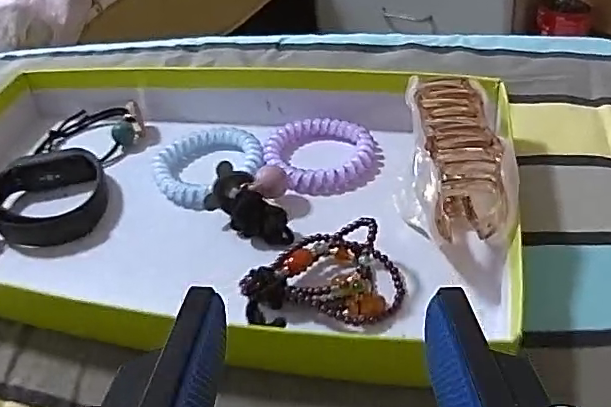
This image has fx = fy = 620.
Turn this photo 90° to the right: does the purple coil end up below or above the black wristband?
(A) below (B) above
(A) below
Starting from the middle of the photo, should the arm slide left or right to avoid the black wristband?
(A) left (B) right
(B) right
